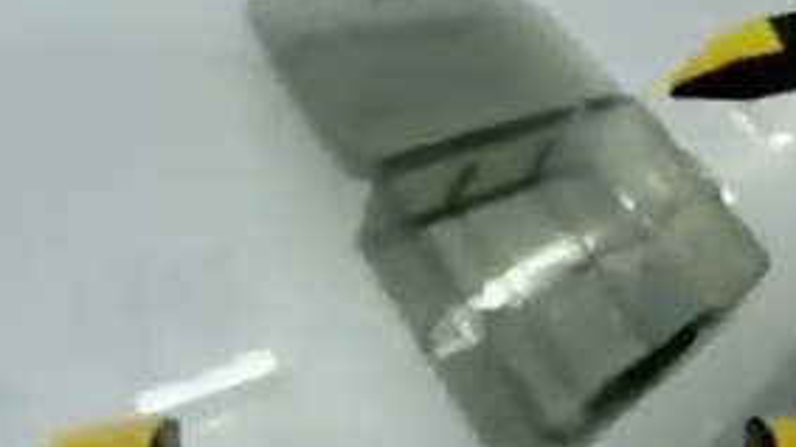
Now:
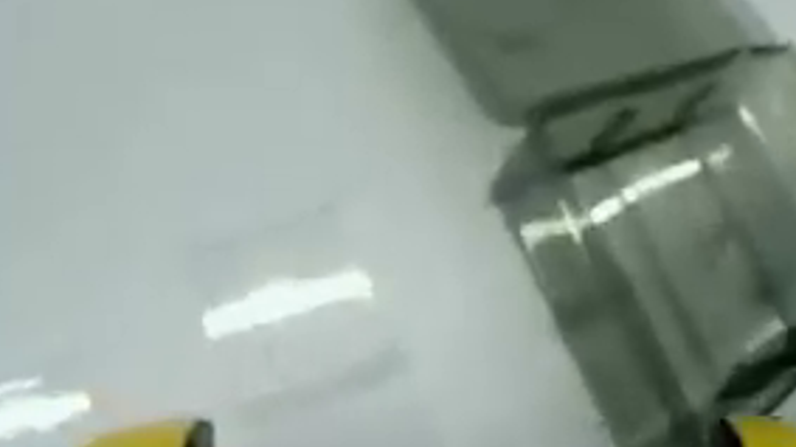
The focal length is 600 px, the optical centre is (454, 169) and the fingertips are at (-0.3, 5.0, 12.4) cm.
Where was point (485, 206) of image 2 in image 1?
[350, 255]
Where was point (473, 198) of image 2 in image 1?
[341, 248]
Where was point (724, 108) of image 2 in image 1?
[573, 158]
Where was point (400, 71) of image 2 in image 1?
[277, 145]
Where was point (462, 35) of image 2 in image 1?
[326, 109]
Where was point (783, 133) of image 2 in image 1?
[632, 174]
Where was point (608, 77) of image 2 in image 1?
[450, 133]
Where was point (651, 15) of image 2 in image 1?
[501, 82]
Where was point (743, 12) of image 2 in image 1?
[588, 72]
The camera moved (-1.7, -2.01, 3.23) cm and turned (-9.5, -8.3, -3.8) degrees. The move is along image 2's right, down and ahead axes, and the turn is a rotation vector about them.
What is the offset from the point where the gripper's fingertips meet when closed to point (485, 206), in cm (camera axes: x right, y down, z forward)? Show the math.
Same point in image 1: (350, 255)
Lens distortion: small
With the camera's turn undone = (350, 255) rotated by (9.5, 8.3, 3.8) degrees = (437, 150)
Parallax in y = 150 - 206 = -56 px
Pixels from centre = 150 - 169 = -19 px
Depth = (focal length * move down - pixels from centre * move ahead) / parallax = (600 * (-2.01) - (-19) * 3.23) / (-56) = (-1206 - (-61.37)) / (-56) = -1144.63 / (-56) = 20.4 cm
Right of the camera = (x - centre x) * depth / focal length = (485 - 454) * 20.4 / 600 = 1.1 cm
Down from the camera = (y - centre y) * depth / focal length = (206 - 169) * 20.4 / 600 = 1.3 cm
From the fingertips = (right, down, depth) - fingertips = (1.1, 1.3, 20.4) - (-0.3, 5.0, 12.4) = (1.4, -3.7, 8.0) cm
Between the fingers? no
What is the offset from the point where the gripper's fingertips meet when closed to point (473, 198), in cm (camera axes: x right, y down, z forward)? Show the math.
Same point in image 1: (341, 248)
Lens distortion: small
With the camera's turn undone = (341, 248) rotated by (9.5, 8.3, 3.8) degrees = (428, 143)
Parallax in y = 143 - 198 = -55 px
Pixels from centre = 143 - 169 = -26 px
Depth = (focal length * move down - pixels from centre * move ahead) / parallax = (600 * (-2.01) - (-26) * 3.23) / (-55) = (-1206 - (-83.98)) / (-55) = -1122.02 / (-55) = 20.4 cm
Right of the camera = (x - centre x) * depth / focal length = (473 - 454) * 20.4 / 600 = 0.6 cm
Down from the camera = (y - centre y) * depth / focal length = (198 - 169) * 20.4 / 600 = 1.0 cm
From the fingertips = (right, down, depth) - fingertips = (0.6, 1.0, 20.4) - (-0.3, 5.0, 12.4) = (0.9, -4.0, 8.0) cm
Between the fingers? no
